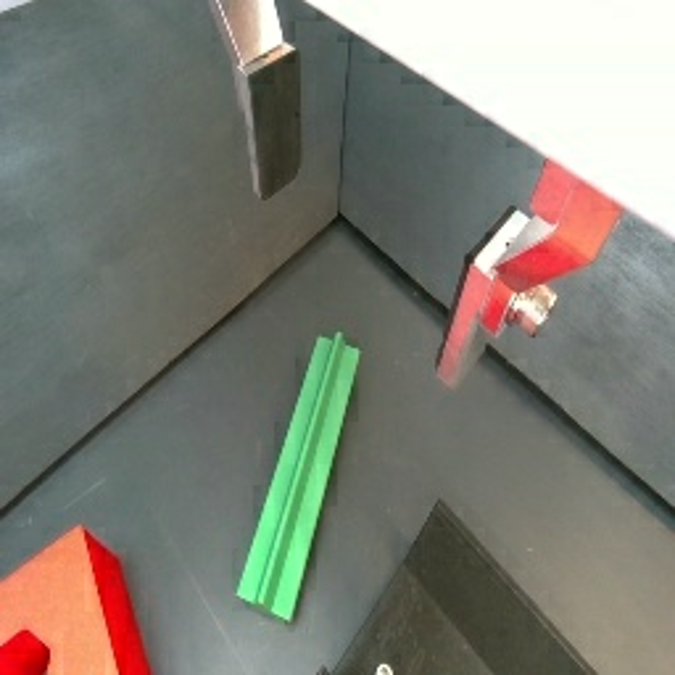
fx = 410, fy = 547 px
(1) How far away from the viewer does the surface at column 547, row 568 sit? Use m.
Solution: Somewhere near 0.267 m.
(2) How far away from the viewer does the surface at column 46, row 61 sit? Use m.
Solution: Somewhere near 0.281 m.
(3) How far away from the viewer does the surface at column 354, row 365 sit? Use m.
Solution: Somewhere near 0.313 m.
(4) How far away from the viewer does the surface at column 272, row 594 sit? Use m.
Solution: Somewhere near 0.238 m.
